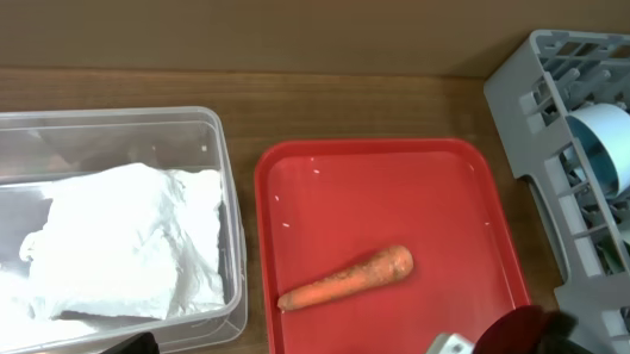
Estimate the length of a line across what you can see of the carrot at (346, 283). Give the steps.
Real size ≈ 14.0 cm
Edges: (285, 310), (411, 256)
Apparent size = √((411 - 285)² + (310 - 256)²) = 137 px
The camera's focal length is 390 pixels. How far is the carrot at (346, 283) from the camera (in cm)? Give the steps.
Distance from the camera = focal length × real size / apparent size = 390 × 14.0 / 137 = 39.9 cm
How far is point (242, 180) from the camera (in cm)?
43.6
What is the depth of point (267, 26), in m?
0.430
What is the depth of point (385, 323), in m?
0.413
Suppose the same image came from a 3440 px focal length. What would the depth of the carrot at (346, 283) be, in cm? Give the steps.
Distance from the camera = focal length × real size / apparent size = 3440 × 14.0 / 137 = 351.5 cm
